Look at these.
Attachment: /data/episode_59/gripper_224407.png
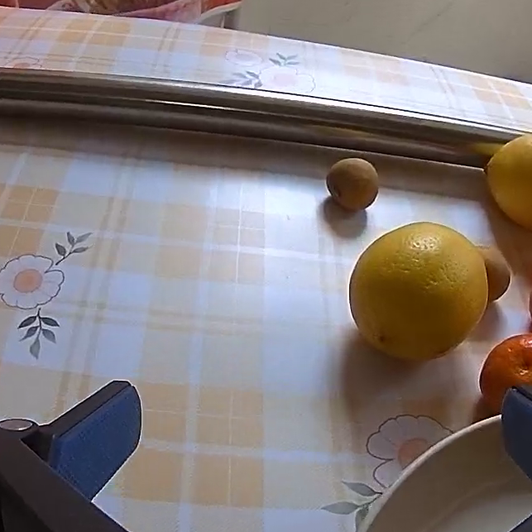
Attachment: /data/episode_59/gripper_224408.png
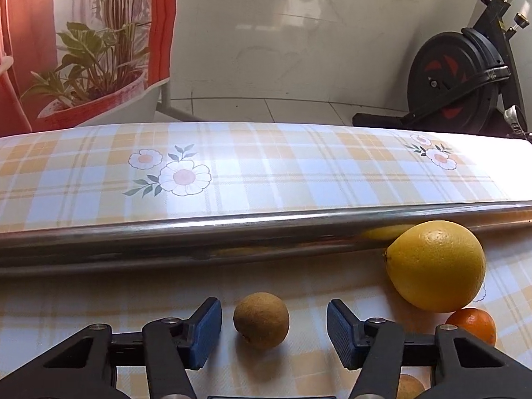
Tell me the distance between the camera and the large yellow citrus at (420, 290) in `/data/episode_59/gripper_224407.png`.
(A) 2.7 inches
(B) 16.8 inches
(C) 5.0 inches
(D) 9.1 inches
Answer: D
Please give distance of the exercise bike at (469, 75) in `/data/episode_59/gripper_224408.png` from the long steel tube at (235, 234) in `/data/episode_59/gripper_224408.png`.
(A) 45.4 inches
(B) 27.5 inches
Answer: A
